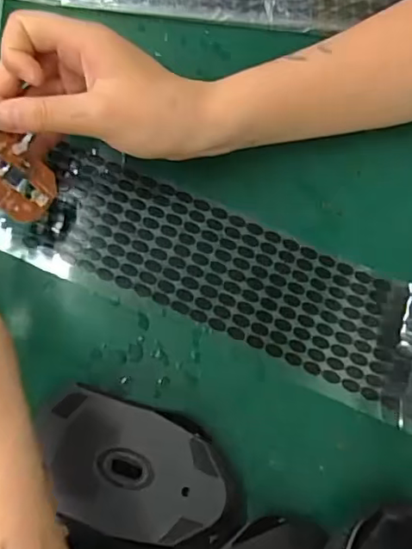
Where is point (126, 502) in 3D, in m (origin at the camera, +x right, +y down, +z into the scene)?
(-0.040, 0.112, 0.305)

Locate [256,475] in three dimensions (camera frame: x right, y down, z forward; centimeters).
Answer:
(2.8, 10.8, 33.2)

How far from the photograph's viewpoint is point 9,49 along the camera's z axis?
280 millimetres

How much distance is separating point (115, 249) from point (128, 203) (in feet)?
0.100

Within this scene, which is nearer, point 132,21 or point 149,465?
point 149,465

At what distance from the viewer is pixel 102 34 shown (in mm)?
289

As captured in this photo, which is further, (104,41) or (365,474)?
(365,474)

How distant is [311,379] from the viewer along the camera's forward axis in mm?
347

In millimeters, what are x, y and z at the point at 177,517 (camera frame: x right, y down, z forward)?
(-14, 119, 305)

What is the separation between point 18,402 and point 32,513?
0.118 ft

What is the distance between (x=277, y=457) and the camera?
33.6cm

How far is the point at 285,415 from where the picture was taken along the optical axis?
341mm

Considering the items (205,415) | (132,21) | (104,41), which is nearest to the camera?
(104,41)

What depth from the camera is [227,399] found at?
0.337m

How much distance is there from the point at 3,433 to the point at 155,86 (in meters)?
0.181

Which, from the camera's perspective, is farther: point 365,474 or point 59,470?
point 365,474

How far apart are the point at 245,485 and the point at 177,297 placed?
110 millimetres

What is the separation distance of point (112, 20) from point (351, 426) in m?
0.308

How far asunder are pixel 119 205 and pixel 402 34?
206 mm

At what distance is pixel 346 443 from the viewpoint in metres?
0.340

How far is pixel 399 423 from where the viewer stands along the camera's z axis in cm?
34.0

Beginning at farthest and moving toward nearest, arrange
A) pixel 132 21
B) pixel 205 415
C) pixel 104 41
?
pixel 132 21
pixel 205 415
pixel 104 41

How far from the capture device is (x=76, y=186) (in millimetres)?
353
